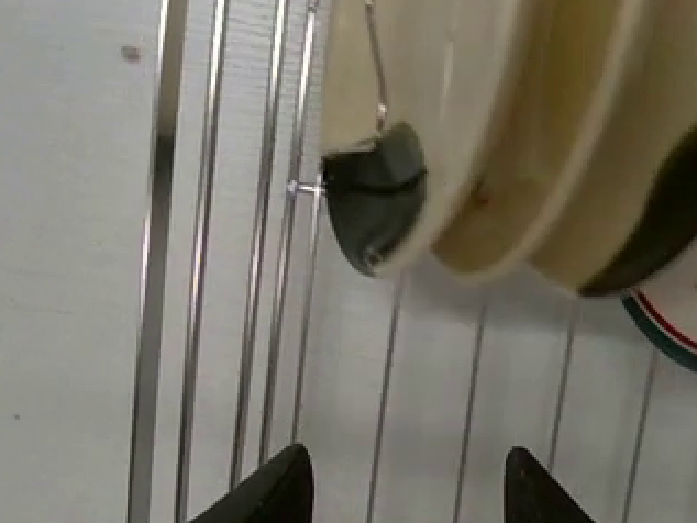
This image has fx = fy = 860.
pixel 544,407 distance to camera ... 0.31 m
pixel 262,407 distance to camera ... 0.33 m
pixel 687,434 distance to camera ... 0.31 m
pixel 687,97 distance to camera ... 0.21 m
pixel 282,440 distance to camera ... 0.33 m
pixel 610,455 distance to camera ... 0.31 m
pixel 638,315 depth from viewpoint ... 0.25 m
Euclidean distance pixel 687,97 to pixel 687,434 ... 0.15 m
